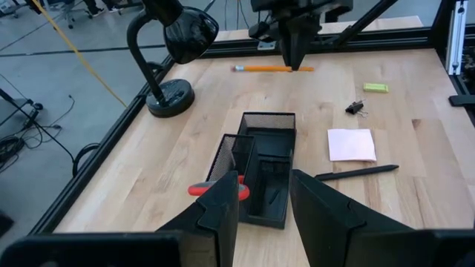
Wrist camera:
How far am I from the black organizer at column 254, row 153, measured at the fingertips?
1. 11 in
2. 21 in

1

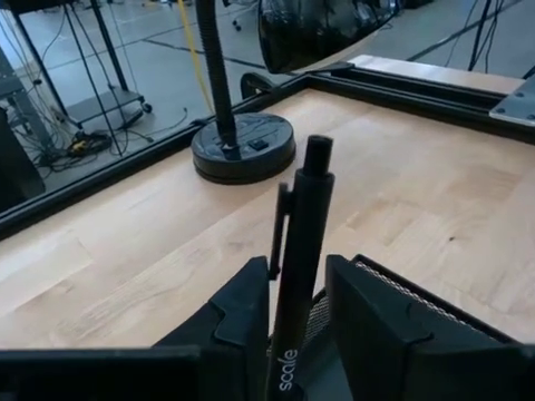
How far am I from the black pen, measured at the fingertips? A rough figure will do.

1 in

